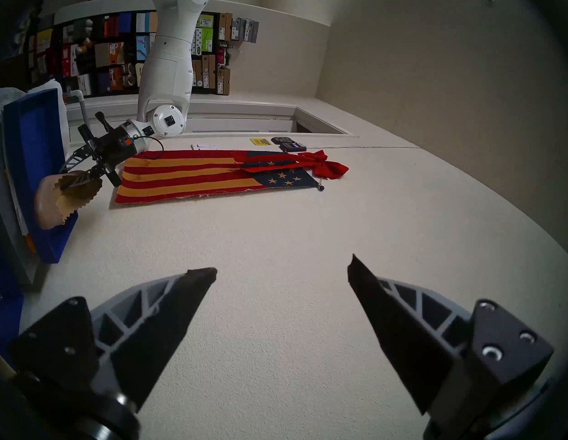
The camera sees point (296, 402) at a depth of 1 ft.
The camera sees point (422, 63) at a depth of 5 ft.
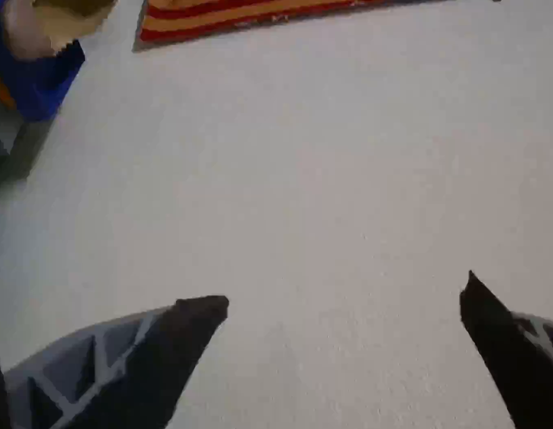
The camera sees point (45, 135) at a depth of 2 ft.
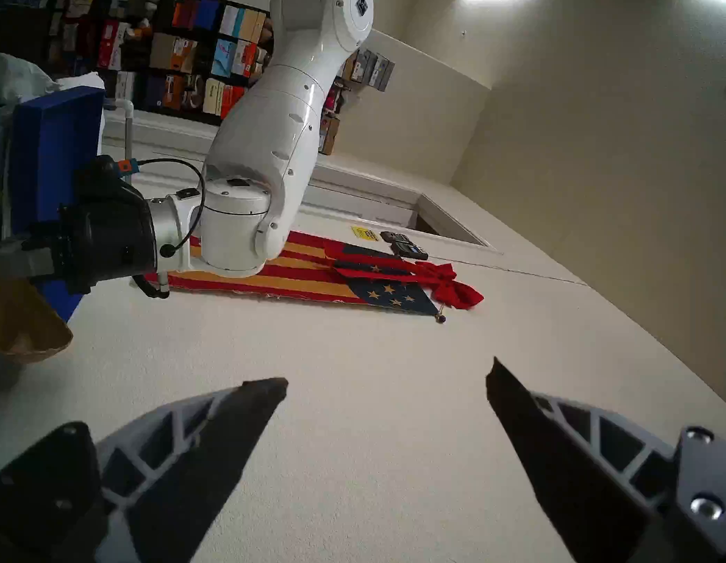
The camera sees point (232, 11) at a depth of 6 ft.
